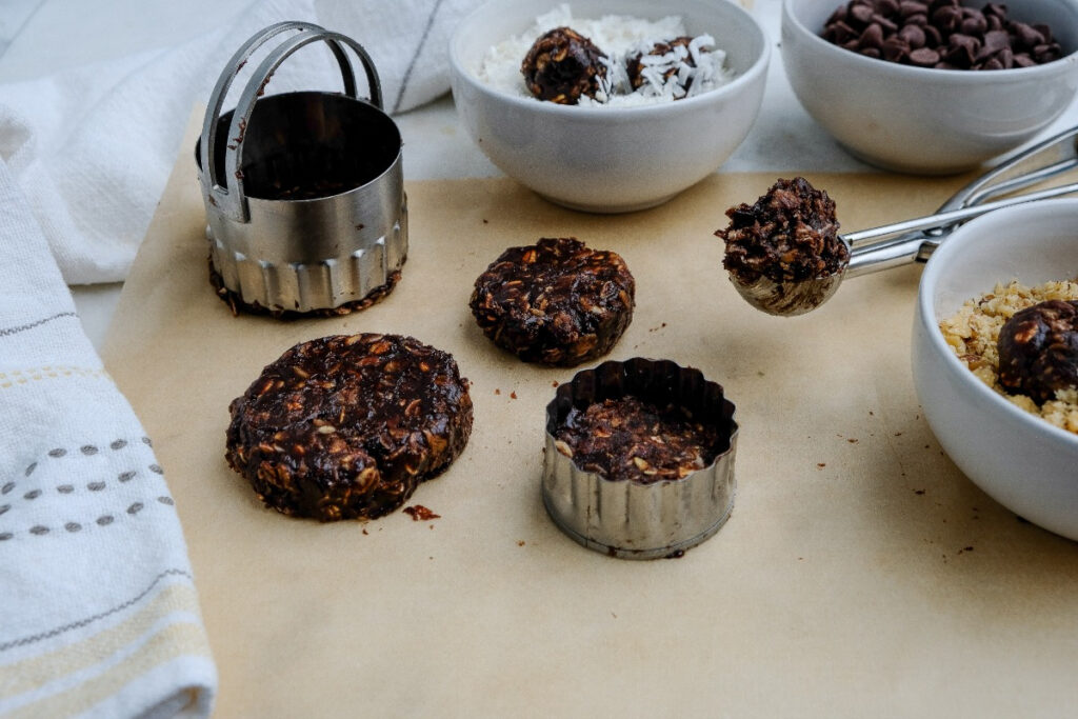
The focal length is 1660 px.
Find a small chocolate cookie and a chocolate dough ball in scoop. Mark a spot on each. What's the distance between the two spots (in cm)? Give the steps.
Small chocolate cookie: pixel (348, 424), depth ≈ 46.7 cm
Chocolate dough ball in scoop: pixel (784, 248), depth ≈ 48.9 cm
Offset across the image ≈ 13.6 cm
Depth offset = 48.9 - 46.7 = 2.2 cm
Straight-line distance = √(offset across the image² + depth offset²) = √(13.6² + 2.2²) = 13.8 cm
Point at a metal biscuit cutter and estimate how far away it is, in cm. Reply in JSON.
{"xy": [303, 185], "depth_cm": 56.2}
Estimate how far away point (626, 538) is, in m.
0.451
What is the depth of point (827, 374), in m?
0.510
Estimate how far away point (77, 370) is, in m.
0.480
